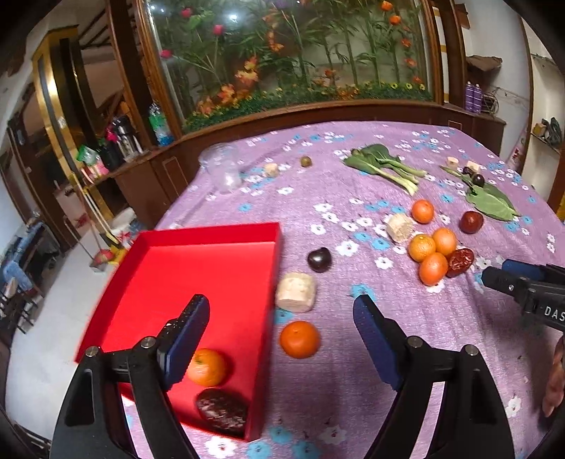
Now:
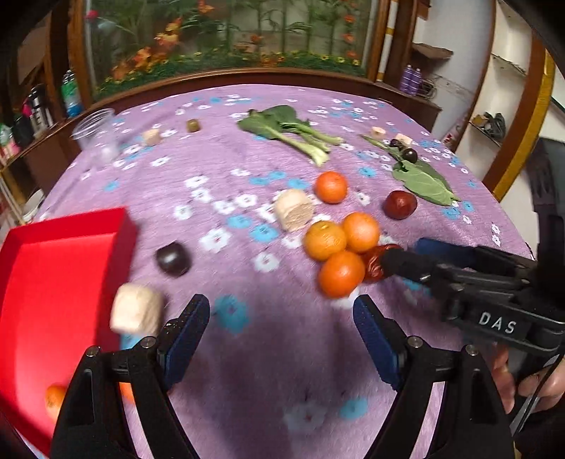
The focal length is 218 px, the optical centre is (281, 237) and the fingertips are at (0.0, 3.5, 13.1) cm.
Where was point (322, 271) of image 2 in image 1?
[421, 268]
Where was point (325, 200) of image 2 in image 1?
[419, 221]
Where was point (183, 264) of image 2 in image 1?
[327, 264]
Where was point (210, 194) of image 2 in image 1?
[337, 216]
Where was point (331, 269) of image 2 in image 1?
[426, 266]
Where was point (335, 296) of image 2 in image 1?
[429, 284]
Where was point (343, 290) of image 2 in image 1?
[434, 279]
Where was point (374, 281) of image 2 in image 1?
[454, 275]
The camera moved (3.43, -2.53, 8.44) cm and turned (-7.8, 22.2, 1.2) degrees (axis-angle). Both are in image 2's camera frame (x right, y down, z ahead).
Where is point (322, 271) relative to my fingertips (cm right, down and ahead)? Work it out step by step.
Match in image 1: (421, 268)
Lens distortion: too large to triangulate
Depth by eye ≈ 14.3 cm
Right of the camera = (x − centre x) × depth / focal length = (322 − 281) × 14.3 / 218 = 2.7 cm
Down from the camera = (y − centre y) × depth / focal length = (271 − 237) × 14.3 / 218 = 2.2 cm
From the fingertips = (right, down, depth) − fingertips = (2.7, 2.2, 14.3) − (0.0, 3.5, 13.1) = (2.7, -1.3, 1.2) cm
If I closed now, would that point be between the fingertips? maybe
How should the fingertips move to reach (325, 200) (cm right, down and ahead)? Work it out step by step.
Match in image 1: (419, 221)
Lens distortion: too large to triangulate
Depth by eye ≈ 21.2 cm
Right of the camera = (x − centre x) × depth / focal length = (325 − 281) × 21.2 / 218 = 4.3 cm
Down from the camera = (y − centre y) × depth / focal length = (200 − 237) × 21.2 / 218 = -3.6 cm
From the fingertips = (right, down, depth) − fingertips = (4.3, -3.6, 21.2) − (0.0, 3.5, 13.1) = (4.3, -7.1, 8.1) cm
If I closed now, would that point be between the fingertips? no
